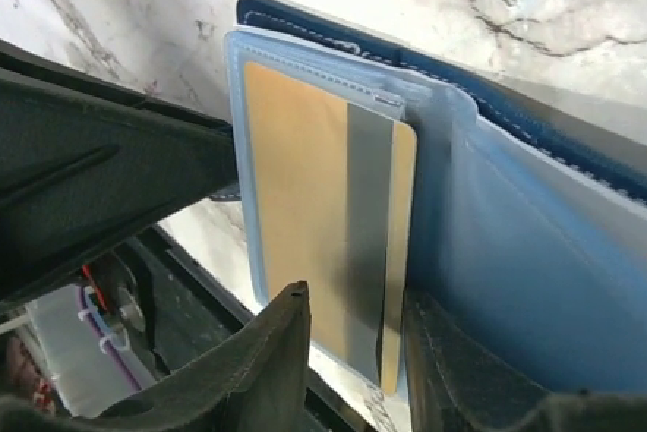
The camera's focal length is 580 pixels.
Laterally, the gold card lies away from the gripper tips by 0.5 cm left.
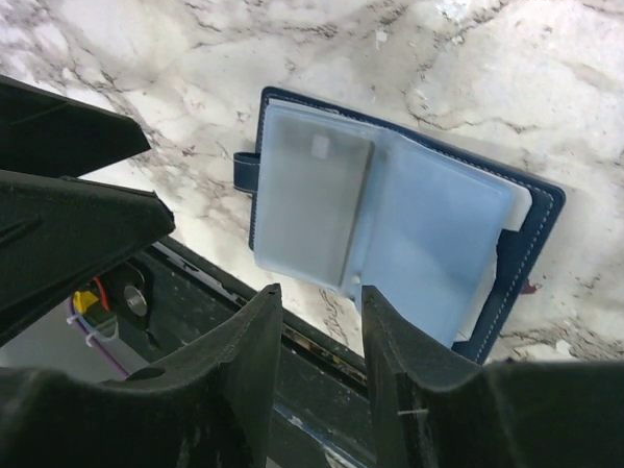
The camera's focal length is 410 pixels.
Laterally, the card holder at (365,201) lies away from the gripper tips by 2.0 cm right.
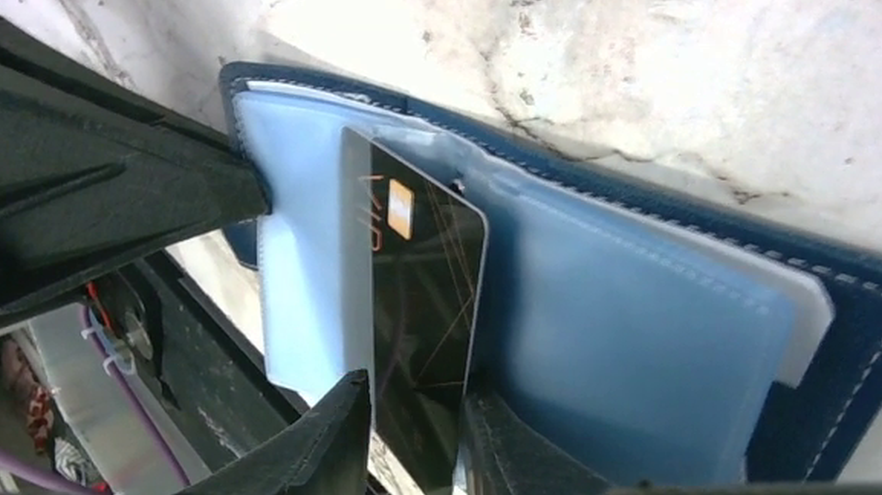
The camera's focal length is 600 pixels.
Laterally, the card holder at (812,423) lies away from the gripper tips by 6.4 cm right.
